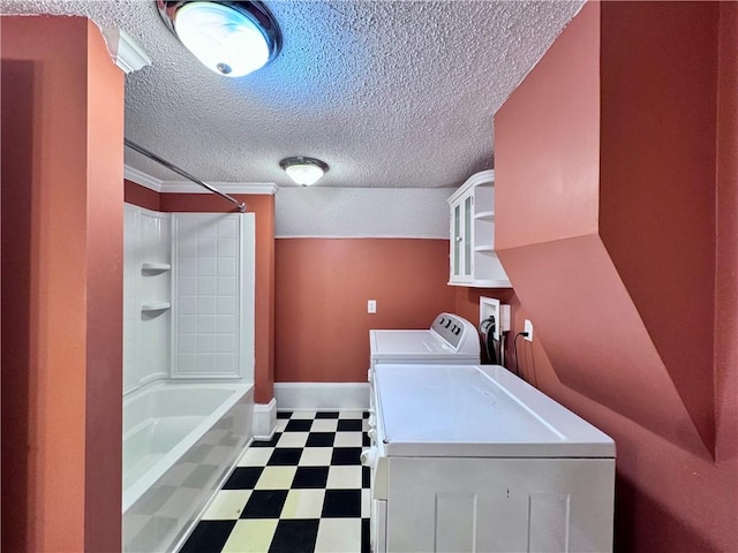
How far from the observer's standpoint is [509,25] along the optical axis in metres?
0.89

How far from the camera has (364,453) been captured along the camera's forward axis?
125cm

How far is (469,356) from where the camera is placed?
204 cm

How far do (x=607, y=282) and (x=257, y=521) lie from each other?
6.45 ft

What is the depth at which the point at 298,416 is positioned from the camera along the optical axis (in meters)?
2.96

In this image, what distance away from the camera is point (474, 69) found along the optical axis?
108 cm

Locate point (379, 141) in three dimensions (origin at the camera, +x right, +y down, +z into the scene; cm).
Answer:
(6, -70, 170)

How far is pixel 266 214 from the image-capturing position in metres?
2.63

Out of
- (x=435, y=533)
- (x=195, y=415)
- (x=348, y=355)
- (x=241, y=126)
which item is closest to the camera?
(x=435, y=533)

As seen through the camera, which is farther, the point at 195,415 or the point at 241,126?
the point at 195,415

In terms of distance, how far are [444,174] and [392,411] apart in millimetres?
1703

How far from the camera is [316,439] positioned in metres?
2.56

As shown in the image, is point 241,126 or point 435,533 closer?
point 435,533

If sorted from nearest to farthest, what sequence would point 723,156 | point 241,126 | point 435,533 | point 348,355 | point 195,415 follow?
point 723,156
point 435,533
point 241,126
point 195,415
point 348,355

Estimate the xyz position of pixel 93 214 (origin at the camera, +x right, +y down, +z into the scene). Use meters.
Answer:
(-0.78, -0.17, 0.93)

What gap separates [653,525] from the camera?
0.98 metres

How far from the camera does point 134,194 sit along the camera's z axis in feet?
7.64

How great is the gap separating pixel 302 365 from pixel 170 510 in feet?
5.11

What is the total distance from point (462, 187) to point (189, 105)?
1.60 metres

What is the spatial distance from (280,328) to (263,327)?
0.37 metres

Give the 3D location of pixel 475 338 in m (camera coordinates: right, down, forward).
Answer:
(0.68, 0.39, 2.08)

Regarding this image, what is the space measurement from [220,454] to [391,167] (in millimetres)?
2117
